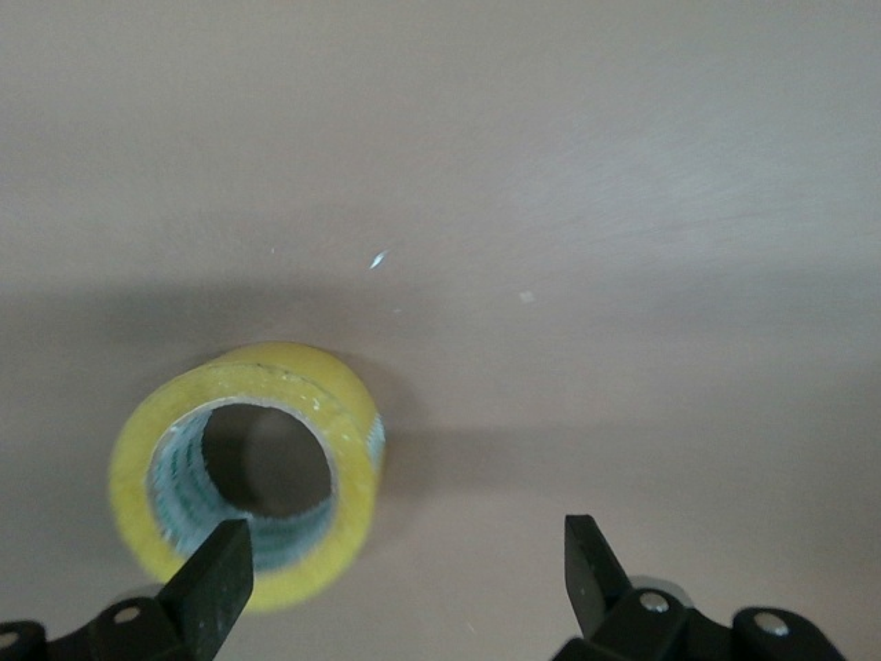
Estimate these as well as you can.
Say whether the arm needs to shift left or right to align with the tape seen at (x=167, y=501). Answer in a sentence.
To bring the tool in line with the tape seen at (x=167, y=501), nudge it left.
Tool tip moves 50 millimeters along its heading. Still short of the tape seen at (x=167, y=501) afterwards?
Yep
